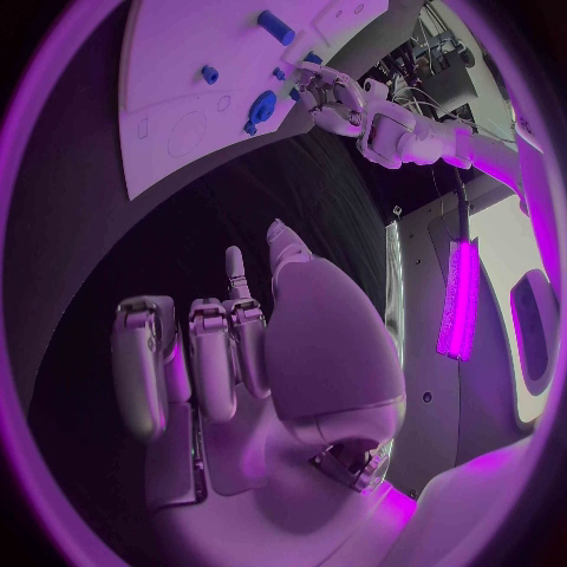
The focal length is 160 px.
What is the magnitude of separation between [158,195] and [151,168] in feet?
0.24

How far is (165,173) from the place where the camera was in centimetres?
17.5

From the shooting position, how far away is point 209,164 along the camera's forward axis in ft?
0.90

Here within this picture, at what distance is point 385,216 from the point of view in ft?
7.93

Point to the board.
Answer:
(178,72)

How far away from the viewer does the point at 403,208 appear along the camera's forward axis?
219.3cm

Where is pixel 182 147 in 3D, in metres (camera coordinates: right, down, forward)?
(-0.133, -0.150, 0.165)

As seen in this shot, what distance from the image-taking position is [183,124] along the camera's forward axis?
137 mm

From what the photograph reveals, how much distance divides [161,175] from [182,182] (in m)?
0.08

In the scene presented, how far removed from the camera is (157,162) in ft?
0.48

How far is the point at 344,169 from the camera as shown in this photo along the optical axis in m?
1.67

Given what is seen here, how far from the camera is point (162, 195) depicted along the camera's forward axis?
0.21 m

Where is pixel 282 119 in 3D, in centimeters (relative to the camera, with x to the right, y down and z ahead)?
(1.0, -34.6, 33.9)
